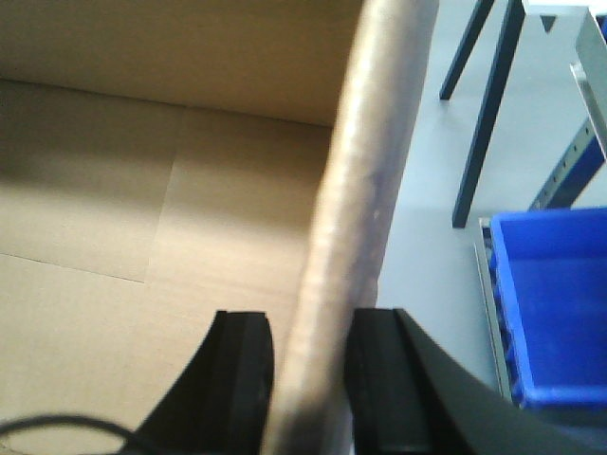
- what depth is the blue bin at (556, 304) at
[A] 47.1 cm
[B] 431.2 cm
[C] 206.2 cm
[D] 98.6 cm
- [D] 98.6 cm
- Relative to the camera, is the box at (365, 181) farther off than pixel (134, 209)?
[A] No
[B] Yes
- [A] No
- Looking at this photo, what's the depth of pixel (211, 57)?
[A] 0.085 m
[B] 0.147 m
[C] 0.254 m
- [C] 0.254 m
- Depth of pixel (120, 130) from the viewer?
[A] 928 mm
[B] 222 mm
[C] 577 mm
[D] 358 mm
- [D] 358 mm
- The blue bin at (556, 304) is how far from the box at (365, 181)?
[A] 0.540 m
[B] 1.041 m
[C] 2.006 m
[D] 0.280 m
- [B] 1.041 m
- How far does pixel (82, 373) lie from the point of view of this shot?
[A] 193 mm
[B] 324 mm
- [B] 324 mm
